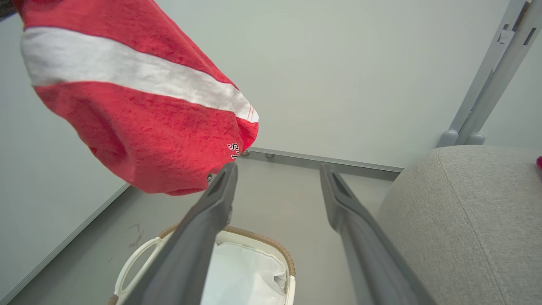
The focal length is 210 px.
Please compute the straight-line distance between the hanging garment @ 140,118 and the point at 501,151. Answer in cm. Roughly is fine.
Answer: 48
Please compute the straight-line distance between the point at 78,240 and the point at 181,49. Answer in cm. Roughly is fine.
Answer: 73
Please compute the straight-line distance between the point at 438,145 and the point at 190,146. Answer in cm. Roughly is fine.
Answer: 68
